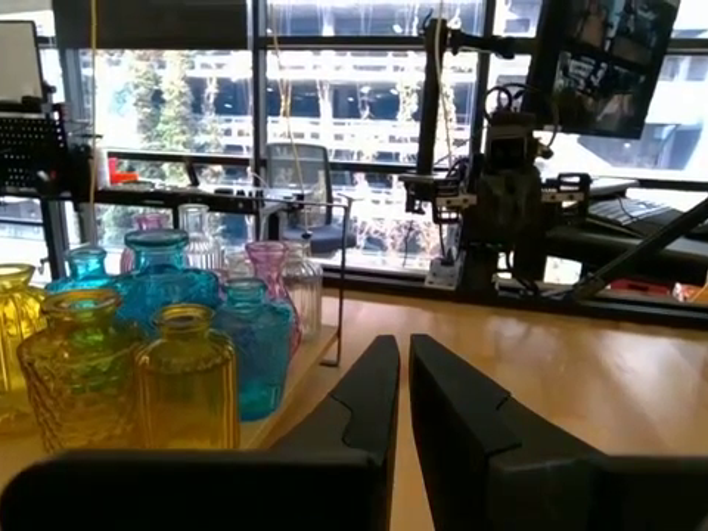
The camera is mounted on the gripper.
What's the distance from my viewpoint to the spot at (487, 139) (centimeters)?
59.0 cm
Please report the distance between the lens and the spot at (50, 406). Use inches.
11.1 in
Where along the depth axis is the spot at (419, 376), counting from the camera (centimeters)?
9.0 cm
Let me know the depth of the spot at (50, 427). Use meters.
0.288 m
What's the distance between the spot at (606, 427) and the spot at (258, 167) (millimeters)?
3265 mm
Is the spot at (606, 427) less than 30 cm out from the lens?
No
